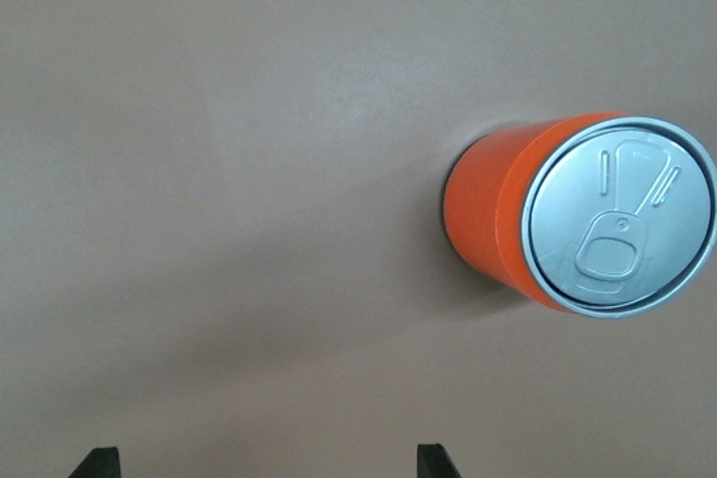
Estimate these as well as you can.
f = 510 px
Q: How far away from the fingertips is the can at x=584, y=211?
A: about 360 mm
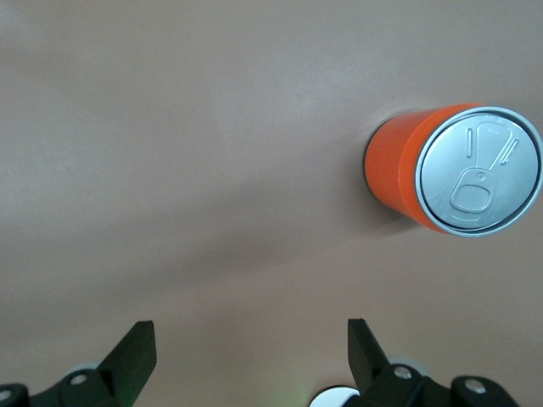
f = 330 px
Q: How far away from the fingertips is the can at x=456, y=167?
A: about 361 mm
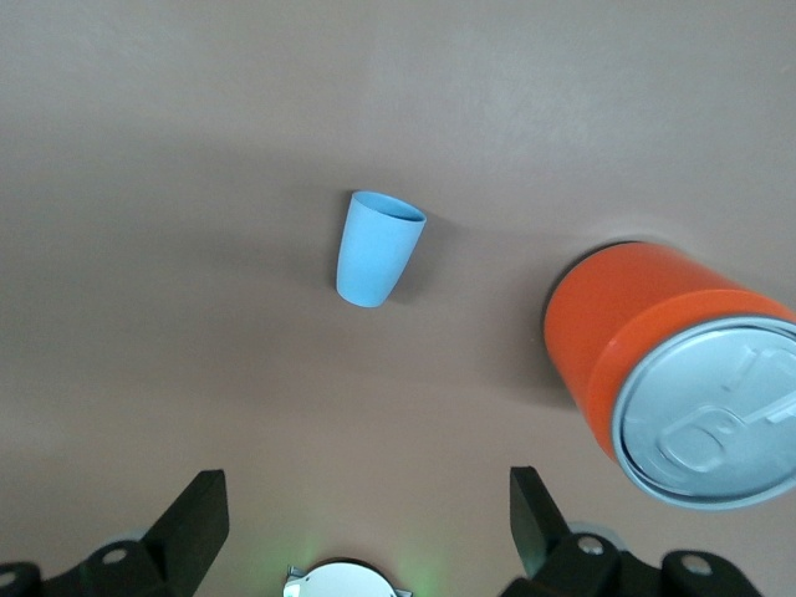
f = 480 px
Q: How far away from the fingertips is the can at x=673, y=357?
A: about 270 mm
